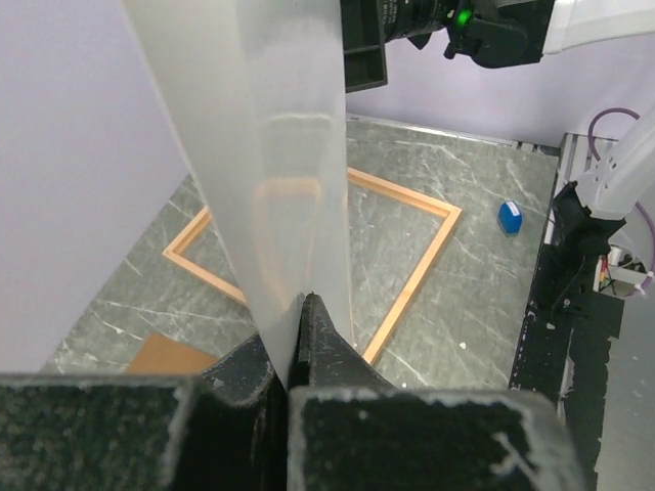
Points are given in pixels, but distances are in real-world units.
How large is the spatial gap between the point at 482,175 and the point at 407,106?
24.0 centimetres

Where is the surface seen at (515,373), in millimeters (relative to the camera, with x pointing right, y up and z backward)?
(265, -181, -621)

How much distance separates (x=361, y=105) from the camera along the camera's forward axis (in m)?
1.009

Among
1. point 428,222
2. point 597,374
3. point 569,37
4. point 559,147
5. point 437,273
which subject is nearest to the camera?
point 569,37

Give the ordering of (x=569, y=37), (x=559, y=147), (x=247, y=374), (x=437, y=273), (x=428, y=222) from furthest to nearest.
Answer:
(x=559, y=147) > (x=428, y=222) > (x=437, y=273) > (x=569, y=37) > (x=247, y=374)

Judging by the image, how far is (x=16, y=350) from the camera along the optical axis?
68.9cm

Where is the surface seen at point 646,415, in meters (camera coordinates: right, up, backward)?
(0.413, -0.221, -0.568)

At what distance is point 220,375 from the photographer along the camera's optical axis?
7.8 cm

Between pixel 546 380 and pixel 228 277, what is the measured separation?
1.726 ft

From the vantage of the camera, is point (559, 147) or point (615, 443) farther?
point (559, 147)

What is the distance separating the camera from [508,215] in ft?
2.409

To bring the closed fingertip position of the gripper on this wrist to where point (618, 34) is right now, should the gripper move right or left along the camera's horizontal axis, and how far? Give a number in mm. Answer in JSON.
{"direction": "right", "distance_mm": 254}

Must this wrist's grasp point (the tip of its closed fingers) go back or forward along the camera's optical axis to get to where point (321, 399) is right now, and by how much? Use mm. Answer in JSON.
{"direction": "back", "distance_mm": 116}

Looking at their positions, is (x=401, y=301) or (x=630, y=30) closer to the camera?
(x=630, y=30)

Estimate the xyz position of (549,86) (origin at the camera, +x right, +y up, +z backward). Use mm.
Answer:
(402, 288, -800)

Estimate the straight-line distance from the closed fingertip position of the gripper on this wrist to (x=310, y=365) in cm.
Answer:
6.4

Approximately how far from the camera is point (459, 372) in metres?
0.635

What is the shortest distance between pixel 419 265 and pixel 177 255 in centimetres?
44.2

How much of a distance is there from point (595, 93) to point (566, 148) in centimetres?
10.6

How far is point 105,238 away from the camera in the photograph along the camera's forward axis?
79.3cm

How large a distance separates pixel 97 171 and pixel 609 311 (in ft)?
2.766

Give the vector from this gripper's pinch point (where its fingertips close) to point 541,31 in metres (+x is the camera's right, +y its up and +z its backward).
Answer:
(0.185, 0.196, -0.216)

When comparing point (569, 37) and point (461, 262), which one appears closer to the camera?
point (569, 37)

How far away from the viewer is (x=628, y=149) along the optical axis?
1.691 ft

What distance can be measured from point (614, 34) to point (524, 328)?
41.8cm

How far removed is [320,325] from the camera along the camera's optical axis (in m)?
0.108

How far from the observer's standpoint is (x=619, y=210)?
57.1 cm
